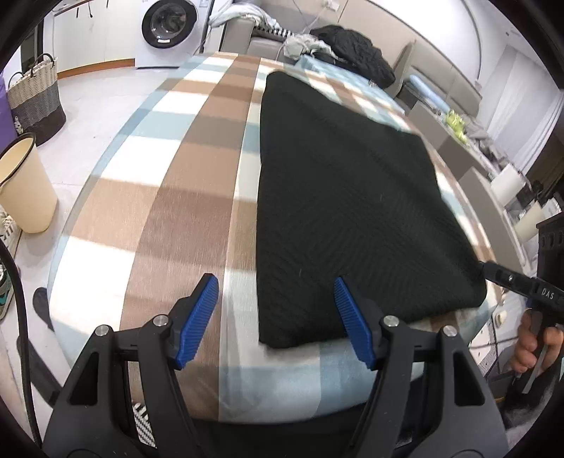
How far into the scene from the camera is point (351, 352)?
0.142m

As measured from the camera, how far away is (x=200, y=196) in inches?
7.30

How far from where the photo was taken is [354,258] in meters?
0.175

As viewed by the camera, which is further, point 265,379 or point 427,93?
point 427,93

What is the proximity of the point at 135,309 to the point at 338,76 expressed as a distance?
5.001 feet

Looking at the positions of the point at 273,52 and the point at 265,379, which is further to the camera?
the point at 273,52

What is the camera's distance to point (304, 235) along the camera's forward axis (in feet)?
0.575

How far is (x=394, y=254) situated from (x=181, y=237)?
0.192 metres

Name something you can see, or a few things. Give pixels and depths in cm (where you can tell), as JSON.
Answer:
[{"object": "washing machine", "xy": [169, 28]}, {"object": "cream bin", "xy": [25, 186]}, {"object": "woven basket", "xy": [35, 98]}, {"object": "checked tablecloth", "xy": [169, 197], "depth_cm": 17.6}, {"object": "black knit garment", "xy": [345, 197], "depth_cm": 21.2}]

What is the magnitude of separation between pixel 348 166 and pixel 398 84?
3.044 meters

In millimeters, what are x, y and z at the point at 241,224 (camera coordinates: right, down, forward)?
(-28, 1, 181)

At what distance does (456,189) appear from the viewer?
39.5 cm

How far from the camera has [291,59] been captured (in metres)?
1.393

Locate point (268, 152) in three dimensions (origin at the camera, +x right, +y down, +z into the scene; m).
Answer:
(-0.008, -0.076, 0.224)

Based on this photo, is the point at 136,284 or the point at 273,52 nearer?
the point at 136,284

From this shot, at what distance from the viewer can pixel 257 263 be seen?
15.8 centimetres

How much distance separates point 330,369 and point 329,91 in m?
0.583

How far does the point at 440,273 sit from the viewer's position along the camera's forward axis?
18.7 cm
